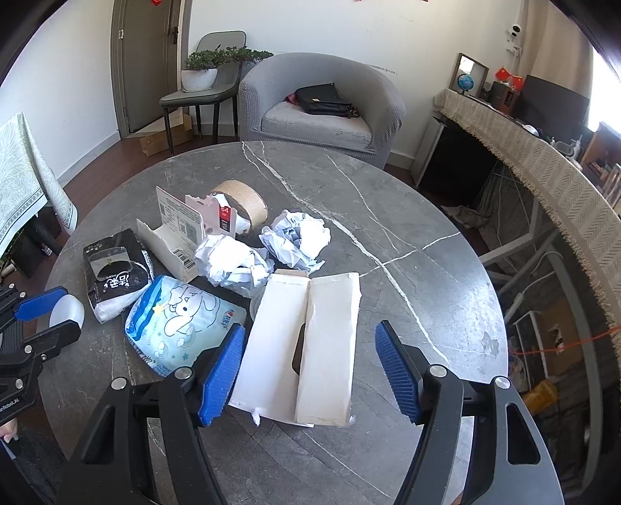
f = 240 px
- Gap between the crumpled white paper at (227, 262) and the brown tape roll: 31 millimetres
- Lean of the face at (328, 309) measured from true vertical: 69 degrees
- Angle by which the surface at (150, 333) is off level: 9 degrees
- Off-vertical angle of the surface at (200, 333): 78 degrees
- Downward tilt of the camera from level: 48 degrees
